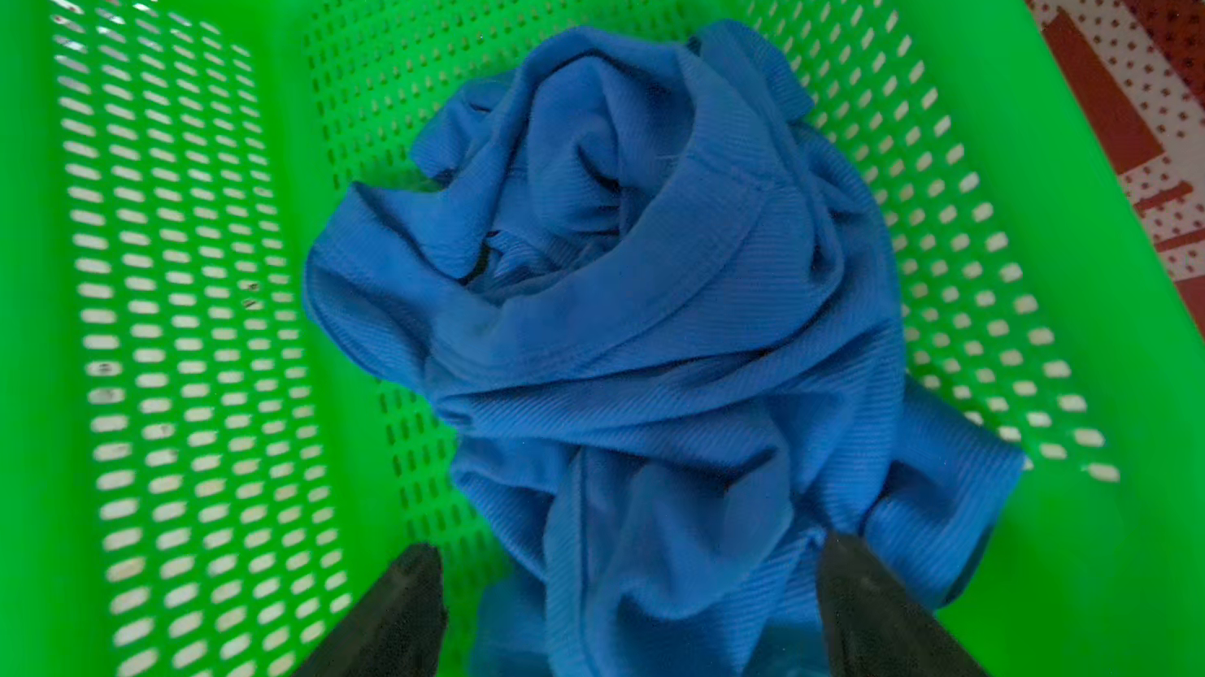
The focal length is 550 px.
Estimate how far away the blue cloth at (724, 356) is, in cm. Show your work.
Physical span ≈ 15.0 cm
Edge pixels: (472, 501), (893, 260)
Span in pixels = √((893 - 472)² + (501 - 260)²) = 485 px
Distance = focal length × physical span / span in pixels = 550 × 15.0 / 485 = 17.0 cm
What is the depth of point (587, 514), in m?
0.15
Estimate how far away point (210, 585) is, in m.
0.16
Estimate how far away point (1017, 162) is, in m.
0.12
